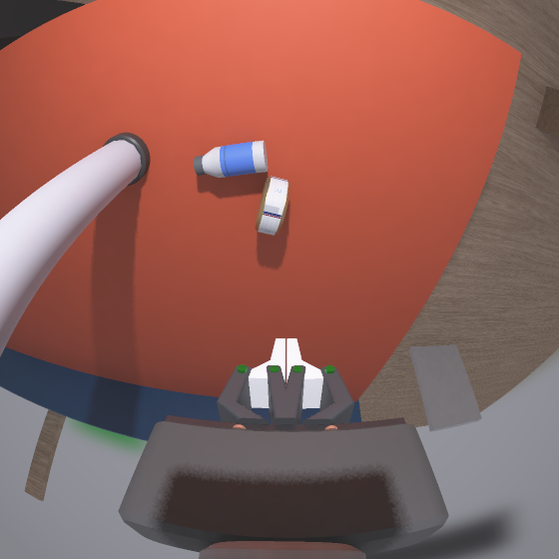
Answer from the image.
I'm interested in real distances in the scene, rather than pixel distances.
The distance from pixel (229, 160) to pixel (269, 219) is 9.9 centimeters.
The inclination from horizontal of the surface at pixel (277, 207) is 27 degrees.
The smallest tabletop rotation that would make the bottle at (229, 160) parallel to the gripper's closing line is 5 degrees.
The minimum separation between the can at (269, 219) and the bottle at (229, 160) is 0.8 centimeters.
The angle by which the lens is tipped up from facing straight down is 43 degrees.
